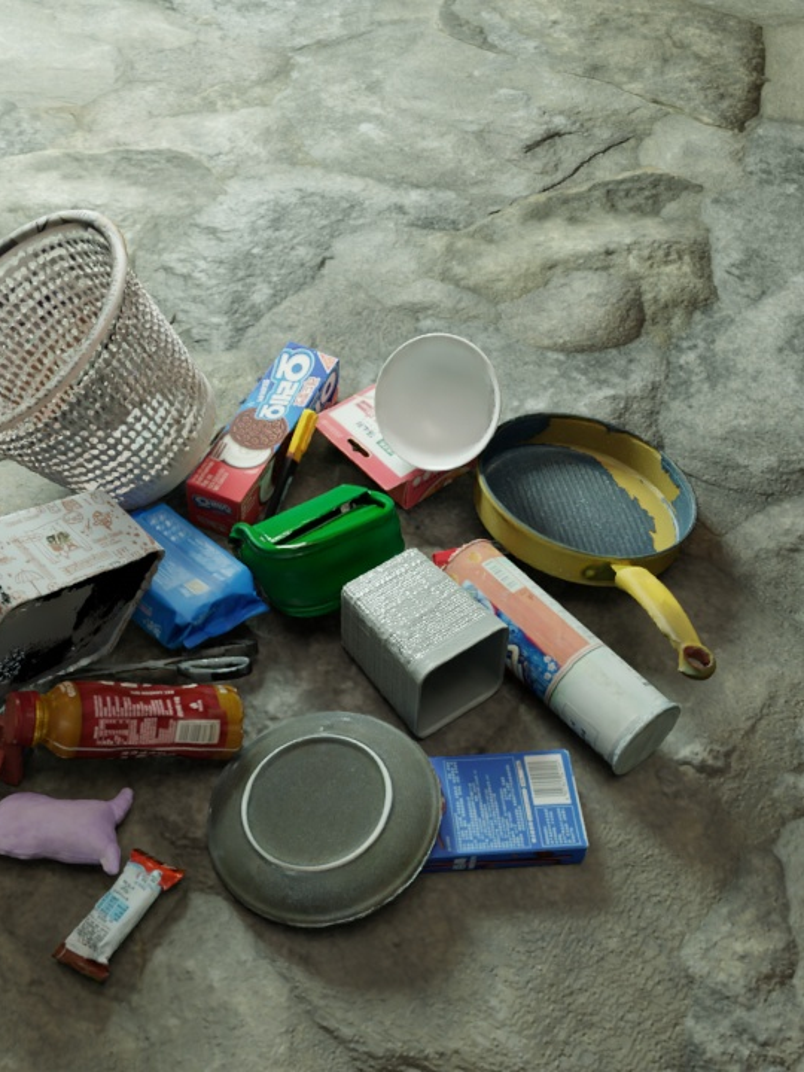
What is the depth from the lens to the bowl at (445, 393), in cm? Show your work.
Opposite edges: (437, 332), (437, 471)
True span across the line of sight ≈ 12.3 cm
Span in pixels = 471 - 332 = 139 px
Focal length ≈ 1370 px
Depth = focal length × true span / span in pixels = 1370 × 12.3 / 139 = 121.2 cm
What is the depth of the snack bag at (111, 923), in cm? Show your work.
Opposite edges: (159, 860), (76, 971)
True span across the line of sight ≈ 9.9 cm
Span in pixels = √((159 - 76)² + (971 - 860)²) = 139 px
Depth = focal length × true span / span in pixels = 1370 × 9.9 / 139 = 97.6 cm
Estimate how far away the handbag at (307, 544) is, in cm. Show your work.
Opposite edges: (253, 580), (400, 524)
True span across the line of sight ≈ 13.3 cm
Span in pixels = √((400 - 253)² + (580 - 524)²) = 157 px
Depth = focal length × true span / span in pixels = 1370 × 13.3 / 157 = 116.1 cm
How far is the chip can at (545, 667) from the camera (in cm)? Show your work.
Opposite edges: (448, 549), (654, 752)
True span across the line of sight ≈ 23.2 cm
Span in pixels = √((654 - 448)² + (752 - 549)²) = 289 px
Depth = focal length × true span / span in pixels = 1370 × 23.2 / 289 = 110.0 cm
